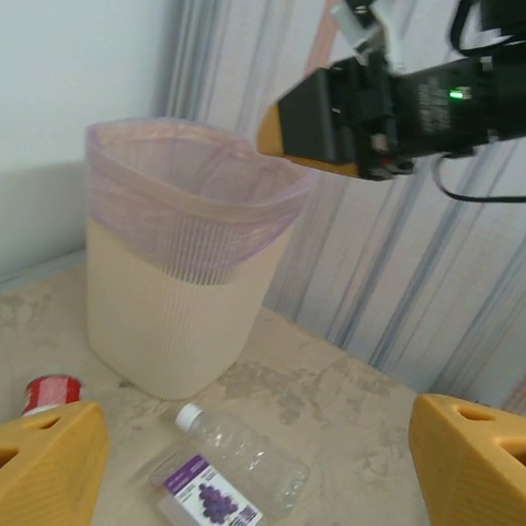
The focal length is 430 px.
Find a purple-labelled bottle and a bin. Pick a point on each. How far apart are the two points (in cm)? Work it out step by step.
Purple-labelled bottle: at (224, 472), depth ≈ 45.9 cm
Bin: at (180, 297), depth ≈ 46.9 cm
Gap across the image ≈ 19.5 cm
Depth gap = 46.9 - 45.9 = 1.0 cm
Straight-line distance = sqrt(gap across the image^2 + depth gap^2) = sqrt(19.5^2 + 1.0^2) = 19.5 cm
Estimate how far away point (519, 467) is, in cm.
6.2
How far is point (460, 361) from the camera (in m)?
0.730
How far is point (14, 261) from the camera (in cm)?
78.1
